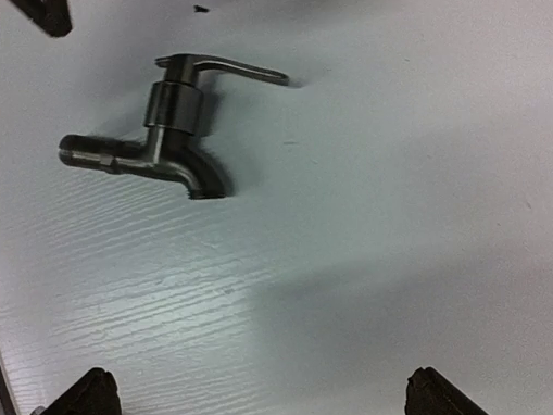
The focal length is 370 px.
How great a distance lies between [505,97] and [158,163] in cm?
20.6

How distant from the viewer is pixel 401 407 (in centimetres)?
18.0

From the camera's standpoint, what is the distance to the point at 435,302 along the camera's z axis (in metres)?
0.185

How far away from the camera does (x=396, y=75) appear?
200 mm

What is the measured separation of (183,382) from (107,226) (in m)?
0.102

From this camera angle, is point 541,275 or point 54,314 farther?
point 54,314

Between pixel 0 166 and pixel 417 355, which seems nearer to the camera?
pixel 417 355

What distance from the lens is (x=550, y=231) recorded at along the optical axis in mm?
181

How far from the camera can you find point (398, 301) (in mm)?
187

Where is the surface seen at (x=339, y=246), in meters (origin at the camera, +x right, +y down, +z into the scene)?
(0.033, 0.020, 0.194)

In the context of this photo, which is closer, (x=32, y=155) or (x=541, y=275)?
(x=541, y=275)

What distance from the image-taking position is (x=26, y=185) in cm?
21.9

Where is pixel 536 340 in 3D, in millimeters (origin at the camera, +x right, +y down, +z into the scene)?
(153, 79, 175)

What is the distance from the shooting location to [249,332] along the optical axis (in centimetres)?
19.4

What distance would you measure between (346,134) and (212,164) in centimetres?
7.6

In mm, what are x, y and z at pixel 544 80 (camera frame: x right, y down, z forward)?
(174, -81, 190)

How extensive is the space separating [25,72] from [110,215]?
146 millimetres

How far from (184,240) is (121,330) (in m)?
0.069

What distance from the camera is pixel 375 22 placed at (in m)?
0.205

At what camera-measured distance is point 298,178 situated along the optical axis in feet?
0.655

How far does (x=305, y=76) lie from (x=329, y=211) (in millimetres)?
78
